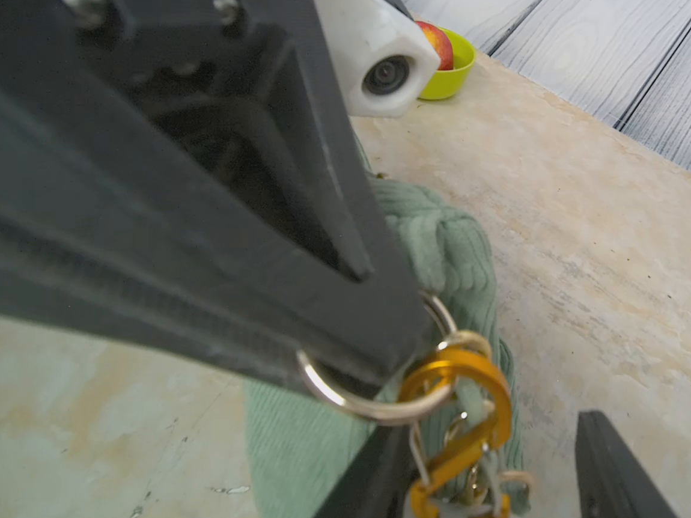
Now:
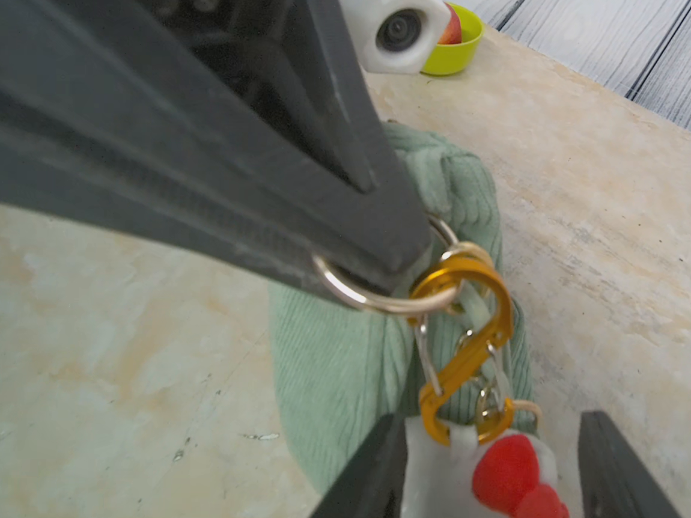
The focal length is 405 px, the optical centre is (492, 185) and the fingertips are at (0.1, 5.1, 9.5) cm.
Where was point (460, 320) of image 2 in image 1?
[452, 405]
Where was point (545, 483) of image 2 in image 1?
out of view
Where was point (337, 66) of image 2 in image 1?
[329, 136]
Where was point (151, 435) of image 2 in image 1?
[107, 490]
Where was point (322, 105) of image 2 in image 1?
[311, 174]
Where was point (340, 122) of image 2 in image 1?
[331, 197]
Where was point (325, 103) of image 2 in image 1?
[315, 174]
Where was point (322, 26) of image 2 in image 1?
[314, 91]
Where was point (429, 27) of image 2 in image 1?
[418, 72]
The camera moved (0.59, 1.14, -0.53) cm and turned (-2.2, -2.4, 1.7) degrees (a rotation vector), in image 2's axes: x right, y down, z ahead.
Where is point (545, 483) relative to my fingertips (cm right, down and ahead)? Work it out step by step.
Match in image 1: out of view, so can't triangulate
Depth by eye ~ 10.2 cm
Right of the camera ~ 1.4 cm
Down from the camera ~ 7.0 cm
From the fingertips = (right, down, depth) - fingertips = (1.4, 7.0, 10.2) - (0.1, 5.1, 9.5) = (1.3, 1.9, 0.7) cm
Between the fingers? no
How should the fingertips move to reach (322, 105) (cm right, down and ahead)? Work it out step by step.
Match in image 1: (311, 174)
Lens distortion: small
With the camera's turn undone = (311, 174) rotated by (2.2, 2.4, -1.7) degrees = (330, 164)
Shift in y = 164 - 105 = 59 px
Pixels from centre = 164 - 185 = -21 px
Depth = (focal length * move down - pixels from centre * move ahead) / shift = (405 * 1.14 - (-21) * (-0.53)) / 59 = (461.7 - 11.13) / 59 = 450.57 / 59 = 7.6 cm
Right of the camera = (x - centre x) * depth / focal length = (322 - 492) * 7.6 / 405 = -3.2 cm
Down from the camera = (y - centre y) * depth / focal length = (105 - 185) * 7.6 / 405 = -1.5 cm
From the fingertips = (right, down, depth) - fingertips = (-3.2, -1.5, 7.6) - (0.1, 5.1, 9.5) = (-3.3, -6.6, -1.9) cm
Between the fingers? no
